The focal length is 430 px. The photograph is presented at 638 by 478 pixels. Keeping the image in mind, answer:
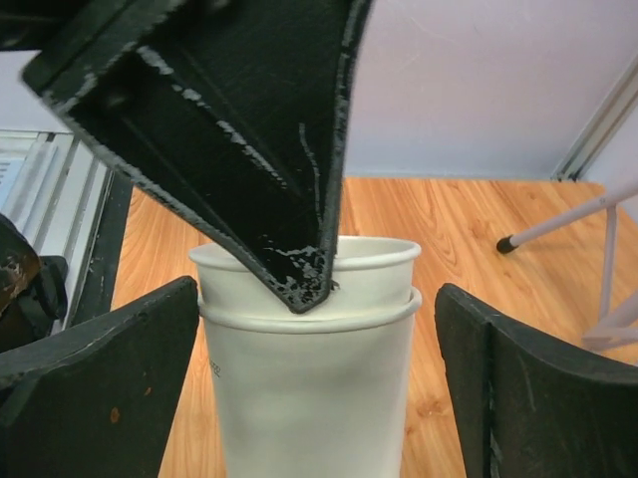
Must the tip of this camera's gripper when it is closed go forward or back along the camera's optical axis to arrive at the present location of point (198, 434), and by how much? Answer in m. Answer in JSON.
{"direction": "forward", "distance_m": 0.192}

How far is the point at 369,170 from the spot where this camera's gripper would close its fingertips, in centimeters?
53.7

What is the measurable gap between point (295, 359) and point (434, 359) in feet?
1.044

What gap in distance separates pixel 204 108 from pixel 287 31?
0.024m

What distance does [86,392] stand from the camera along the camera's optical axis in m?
0.084

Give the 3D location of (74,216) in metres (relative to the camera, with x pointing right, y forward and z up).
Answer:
(-0.267, 0.474, 0.025)

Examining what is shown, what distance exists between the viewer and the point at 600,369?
0.229 feet

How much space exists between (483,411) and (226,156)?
3.34 inches

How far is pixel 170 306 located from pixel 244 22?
3.10 inches

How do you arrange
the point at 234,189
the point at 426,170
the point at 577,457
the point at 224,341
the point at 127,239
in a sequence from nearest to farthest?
the point at 577,457
the point at 234,189
the point at 224,341
the point at 127,239
the point at 426,170

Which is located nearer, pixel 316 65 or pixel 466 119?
pixel 316 65

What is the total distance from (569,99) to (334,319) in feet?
2.170

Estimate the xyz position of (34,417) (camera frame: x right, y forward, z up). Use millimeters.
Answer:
(-46, 70, -29)

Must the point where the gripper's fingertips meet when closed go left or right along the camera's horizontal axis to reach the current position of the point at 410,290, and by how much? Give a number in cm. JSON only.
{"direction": "right", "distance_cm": 3.3}

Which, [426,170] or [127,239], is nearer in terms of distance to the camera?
[127,239]

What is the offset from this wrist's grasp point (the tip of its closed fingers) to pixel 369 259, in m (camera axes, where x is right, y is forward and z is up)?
(0.016, -0.018, 0.011)

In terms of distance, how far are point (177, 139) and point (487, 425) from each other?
9.7 cm

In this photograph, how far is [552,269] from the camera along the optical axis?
1.740 feet

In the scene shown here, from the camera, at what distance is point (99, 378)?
8.8 cm

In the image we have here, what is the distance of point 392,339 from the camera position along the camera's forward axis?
0.476ft

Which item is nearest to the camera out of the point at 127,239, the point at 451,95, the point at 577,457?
the point at 577,457

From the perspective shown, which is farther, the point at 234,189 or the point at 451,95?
the point at 451,95

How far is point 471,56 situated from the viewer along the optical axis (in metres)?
0.552

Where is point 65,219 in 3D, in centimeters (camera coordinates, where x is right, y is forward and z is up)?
(-27.3, 46.8, 2.1)

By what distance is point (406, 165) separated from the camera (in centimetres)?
67.0

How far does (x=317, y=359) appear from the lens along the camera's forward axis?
13.6 cm

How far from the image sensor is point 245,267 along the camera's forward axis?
12.7 centimetres
